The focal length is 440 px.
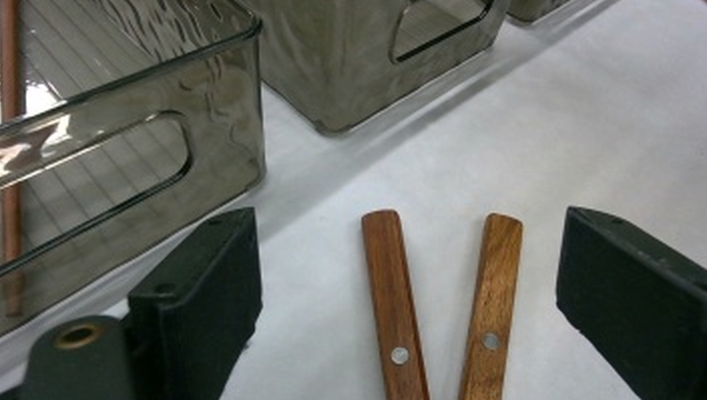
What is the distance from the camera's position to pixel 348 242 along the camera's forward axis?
0.185 m

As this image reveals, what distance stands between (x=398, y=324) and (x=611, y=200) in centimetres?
13.8

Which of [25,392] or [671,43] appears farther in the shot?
[671,43]

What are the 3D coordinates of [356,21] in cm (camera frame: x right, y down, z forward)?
(0.1, -7.0, 17.0)

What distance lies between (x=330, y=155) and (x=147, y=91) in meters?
0.100

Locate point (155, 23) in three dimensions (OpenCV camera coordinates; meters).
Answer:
(-0.092, -0.082, 0.208)

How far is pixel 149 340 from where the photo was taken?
2.62 inches

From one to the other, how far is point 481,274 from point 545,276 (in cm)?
3.5

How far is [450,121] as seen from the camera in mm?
237

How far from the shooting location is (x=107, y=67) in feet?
0.755

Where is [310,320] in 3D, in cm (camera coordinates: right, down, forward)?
(-1.6, 4.5, 16.3)

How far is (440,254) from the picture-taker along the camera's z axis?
186 mm

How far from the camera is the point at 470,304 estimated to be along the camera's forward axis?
6.80 inches

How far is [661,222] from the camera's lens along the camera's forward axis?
0.685ft

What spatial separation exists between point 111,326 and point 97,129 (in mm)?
74

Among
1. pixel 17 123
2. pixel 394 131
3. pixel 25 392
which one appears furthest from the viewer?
pixel 394 131

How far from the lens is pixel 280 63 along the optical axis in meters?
0.213

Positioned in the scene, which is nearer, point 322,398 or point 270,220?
point 322,398

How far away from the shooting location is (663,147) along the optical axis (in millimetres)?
243

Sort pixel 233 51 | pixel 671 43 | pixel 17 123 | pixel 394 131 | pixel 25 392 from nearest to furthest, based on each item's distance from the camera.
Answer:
pixel 25 392, pixel 17 123, pixel 233 51, pixel 394 131, pixel 671 43

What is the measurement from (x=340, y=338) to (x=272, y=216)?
0.198ft

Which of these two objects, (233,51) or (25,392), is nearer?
(25,392)

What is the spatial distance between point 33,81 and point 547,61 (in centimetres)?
29.3
